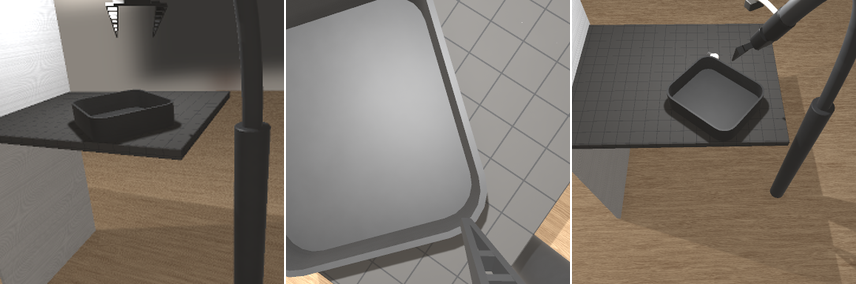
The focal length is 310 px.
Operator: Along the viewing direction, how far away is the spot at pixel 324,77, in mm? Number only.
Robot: 399
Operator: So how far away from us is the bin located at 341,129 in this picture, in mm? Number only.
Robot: 396
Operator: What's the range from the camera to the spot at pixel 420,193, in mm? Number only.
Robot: 393
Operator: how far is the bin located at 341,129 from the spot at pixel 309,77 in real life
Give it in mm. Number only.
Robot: 82
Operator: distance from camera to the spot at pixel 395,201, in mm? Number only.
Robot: 393
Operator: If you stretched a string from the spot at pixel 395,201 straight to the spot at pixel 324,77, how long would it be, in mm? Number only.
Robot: 186
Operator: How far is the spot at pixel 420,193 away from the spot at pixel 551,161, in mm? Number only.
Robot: 166
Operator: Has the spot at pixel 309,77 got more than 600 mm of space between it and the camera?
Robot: Nope.
